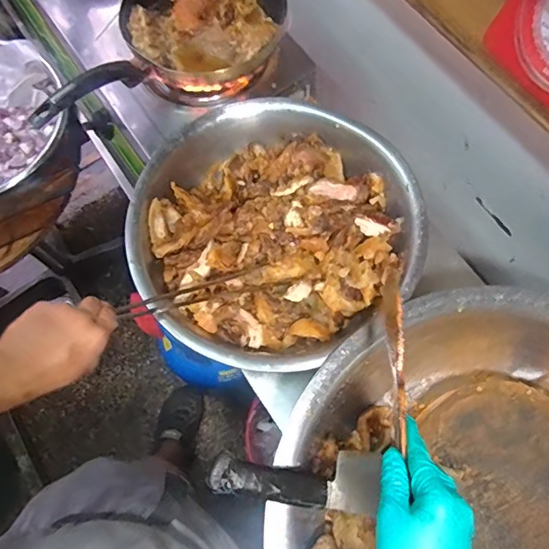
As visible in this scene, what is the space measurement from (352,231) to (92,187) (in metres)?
1.490

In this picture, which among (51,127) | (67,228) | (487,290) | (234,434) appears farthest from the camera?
(67,228)

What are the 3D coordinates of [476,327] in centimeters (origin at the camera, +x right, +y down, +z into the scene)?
(27.8, 7.2, 66.8)

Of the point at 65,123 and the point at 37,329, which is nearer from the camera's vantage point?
the point at 37,329

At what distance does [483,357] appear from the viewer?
2.415 ft

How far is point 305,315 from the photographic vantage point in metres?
0.735

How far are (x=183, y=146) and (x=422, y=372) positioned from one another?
0.503 metres

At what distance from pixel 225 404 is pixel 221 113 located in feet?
3.329

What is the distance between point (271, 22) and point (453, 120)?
0.404m

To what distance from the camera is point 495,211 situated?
950mm

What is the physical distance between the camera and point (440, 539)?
0.381 meters

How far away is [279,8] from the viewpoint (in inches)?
30.81

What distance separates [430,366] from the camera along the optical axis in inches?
28.85

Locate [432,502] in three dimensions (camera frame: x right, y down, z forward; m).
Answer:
(0.129, 0.186, 0.395)

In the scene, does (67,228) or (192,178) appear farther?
(67,228)

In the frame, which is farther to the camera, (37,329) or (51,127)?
(51,127)

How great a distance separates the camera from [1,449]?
57.55 inches

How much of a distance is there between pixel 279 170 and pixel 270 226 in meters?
0.116

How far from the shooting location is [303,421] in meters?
0.579

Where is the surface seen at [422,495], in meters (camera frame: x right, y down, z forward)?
(0.123, 0.184, 0.403)

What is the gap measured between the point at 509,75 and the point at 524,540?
548mm

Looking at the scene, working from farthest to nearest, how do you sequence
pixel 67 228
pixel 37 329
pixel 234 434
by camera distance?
pixel 67 228 > pixel 234 434 > pixel 37 329

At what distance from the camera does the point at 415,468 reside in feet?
1.403
